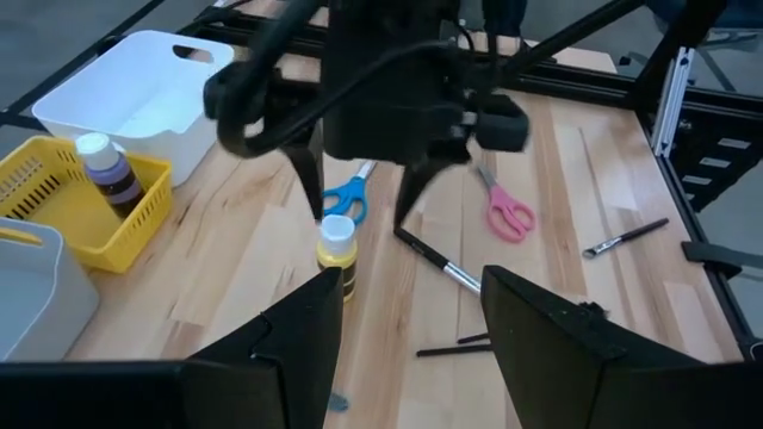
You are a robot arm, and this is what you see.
- fingertips to the bottle at column 110, row 173, forward component along the gripper's pointing direction only?
- Roughly 23.8 centimetres.
- The gripper needs to line up with the scissors at column 515, row 225; what side-to-side move does that take?
- Right: 13.9 centimetres.
- Should you shift left or right to be lined up with the bottle at column 110, row 173?
- Left.
- Give the along-axis distance from the fingertip plane to the scissors at column 515, row 225.
- Roughly 31.5 centimetres.
